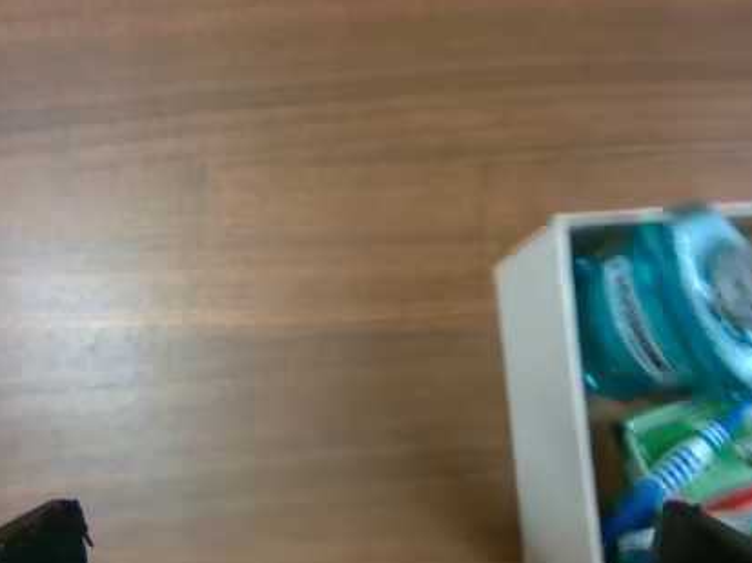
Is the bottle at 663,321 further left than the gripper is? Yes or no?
No
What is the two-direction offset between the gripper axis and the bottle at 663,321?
Right 115 millimeters / down 29 millimeters
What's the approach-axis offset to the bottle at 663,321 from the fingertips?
~137 millimeters
